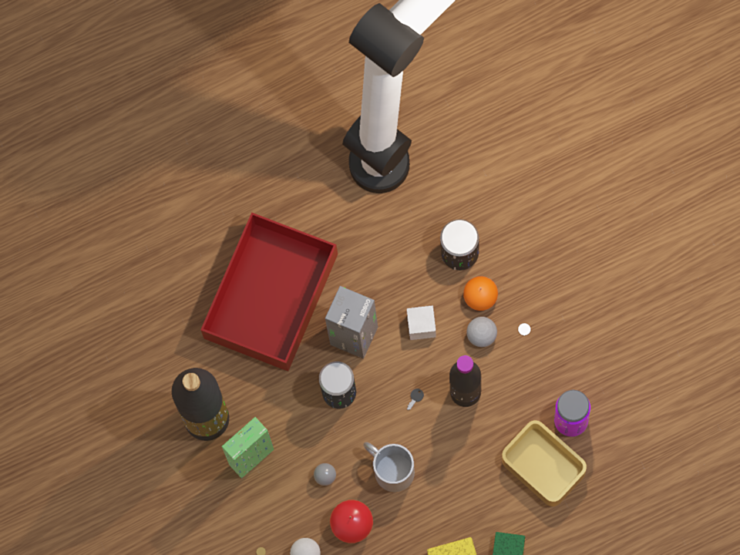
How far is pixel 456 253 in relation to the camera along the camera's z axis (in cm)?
547.9

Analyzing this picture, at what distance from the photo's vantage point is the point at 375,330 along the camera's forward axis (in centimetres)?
553.4

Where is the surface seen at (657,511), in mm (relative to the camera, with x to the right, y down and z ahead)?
(545, 444, 5442)

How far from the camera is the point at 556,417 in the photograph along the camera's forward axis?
5.42 meters

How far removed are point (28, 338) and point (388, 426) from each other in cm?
72.4

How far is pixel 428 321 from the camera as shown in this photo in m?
5.51

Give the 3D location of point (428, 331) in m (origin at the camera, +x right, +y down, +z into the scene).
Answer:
(0.113, 0.103, 5.502)

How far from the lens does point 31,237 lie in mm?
5634

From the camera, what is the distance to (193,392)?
5.24m

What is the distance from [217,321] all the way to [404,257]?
38.5cm

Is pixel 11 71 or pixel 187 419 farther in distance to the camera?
pixel 11 71

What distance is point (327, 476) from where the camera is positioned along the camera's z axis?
5.44 metres

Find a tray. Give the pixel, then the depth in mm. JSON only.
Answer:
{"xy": [543, 463], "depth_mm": 5472}

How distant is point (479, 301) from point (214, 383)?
562 mm

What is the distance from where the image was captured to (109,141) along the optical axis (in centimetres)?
568.1

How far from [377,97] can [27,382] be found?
922 millimetres

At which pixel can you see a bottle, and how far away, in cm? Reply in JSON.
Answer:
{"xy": [465, 381], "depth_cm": 535.3}
